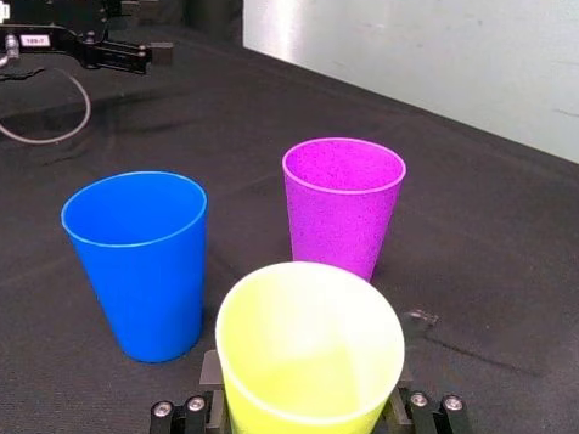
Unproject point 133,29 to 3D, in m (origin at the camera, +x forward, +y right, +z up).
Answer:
(0.855, -0.278, 0.332)

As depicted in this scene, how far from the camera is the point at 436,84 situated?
2.737 feet

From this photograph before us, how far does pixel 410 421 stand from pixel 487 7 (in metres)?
0.730

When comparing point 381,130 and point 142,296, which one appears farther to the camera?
point 381,130

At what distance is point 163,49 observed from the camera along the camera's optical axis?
413 mm

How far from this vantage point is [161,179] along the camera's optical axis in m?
0.238

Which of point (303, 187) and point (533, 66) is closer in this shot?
point (303, 187)

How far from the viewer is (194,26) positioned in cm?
93.6

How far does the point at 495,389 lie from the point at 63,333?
0.740ft

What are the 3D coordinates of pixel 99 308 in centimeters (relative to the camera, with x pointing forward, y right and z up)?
(27.0, -11.0, -5.3)

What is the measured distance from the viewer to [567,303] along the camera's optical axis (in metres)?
0.287

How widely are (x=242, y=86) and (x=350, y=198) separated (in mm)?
417

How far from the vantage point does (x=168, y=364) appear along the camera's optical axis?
0.781 ft

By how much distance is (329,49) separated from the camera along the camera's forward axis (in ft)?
3.305

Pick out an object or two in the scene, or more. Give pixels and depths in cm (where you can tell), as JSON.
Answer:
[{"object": "yellow-green cup", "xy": [307, 362]}, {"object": "blue cup", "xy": [142, 261], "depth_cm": 19.1}]

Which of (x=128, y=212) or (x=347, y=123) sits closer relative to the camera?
(x=128, y=212)

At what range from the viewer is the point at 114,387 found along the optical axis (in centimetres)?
22.5

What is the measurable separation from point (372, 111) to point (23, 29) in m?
0.347
